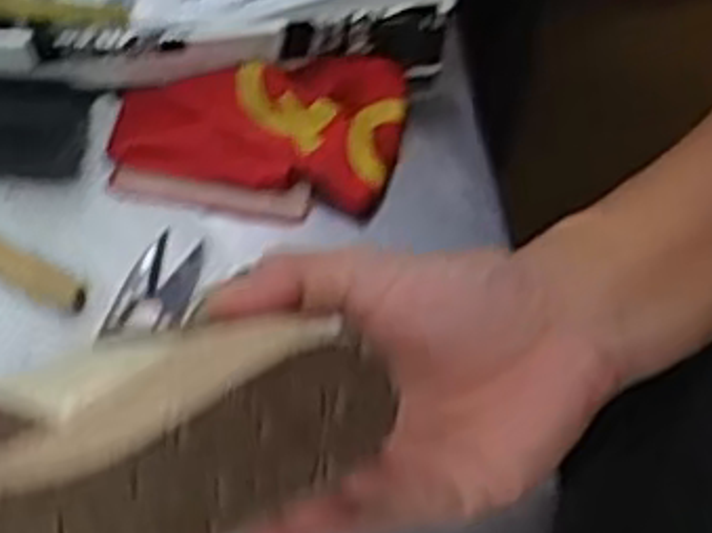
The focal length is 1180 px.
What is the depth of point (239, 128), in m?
0.523
